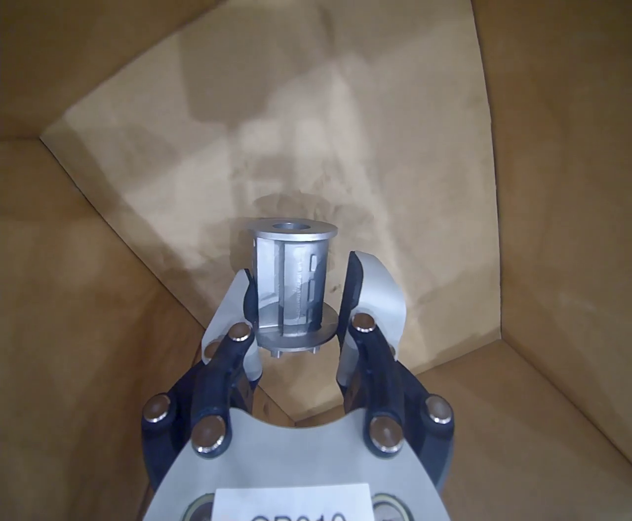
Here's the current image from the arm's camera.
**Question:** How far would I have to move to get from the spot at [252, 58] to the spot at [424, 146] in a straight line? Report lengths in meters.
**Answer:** 0.110 meters

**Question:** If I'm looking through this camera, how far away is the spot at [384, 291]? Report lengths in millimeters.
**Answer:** 99 millimeters

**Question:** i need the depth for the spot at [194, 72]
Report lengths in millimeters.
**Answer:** 118 millimeters

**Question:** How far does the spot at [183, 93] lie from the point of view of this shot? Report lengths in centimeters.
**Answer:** 12.1 centimeters

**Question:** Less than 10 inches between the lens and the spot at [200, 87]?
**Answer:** Yes

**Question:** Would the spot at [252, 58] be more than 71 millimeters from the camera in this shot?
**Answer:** Yes

